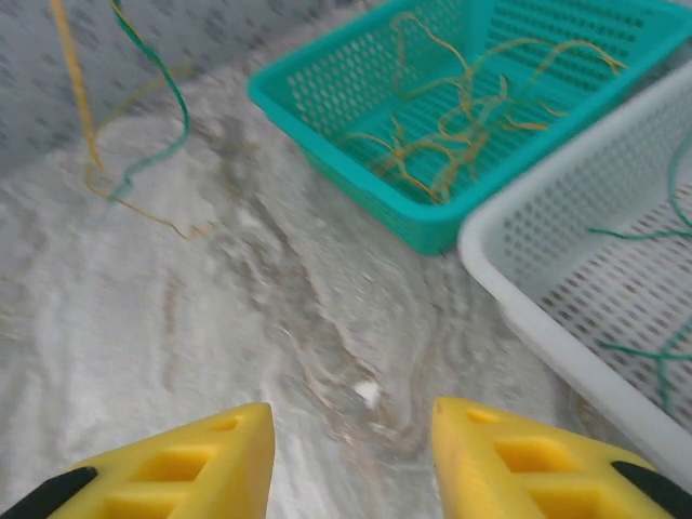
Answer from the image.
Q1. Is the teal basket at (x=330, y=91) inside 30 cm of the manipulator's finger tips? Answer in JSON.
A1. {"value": false}

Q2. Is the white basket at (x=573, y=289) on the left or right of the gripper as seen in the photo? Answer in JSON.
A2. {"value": "right"}

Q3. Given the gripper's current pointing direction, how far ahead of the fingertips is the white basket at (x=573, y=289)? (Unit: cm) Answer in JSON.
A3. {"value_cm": 22.9}

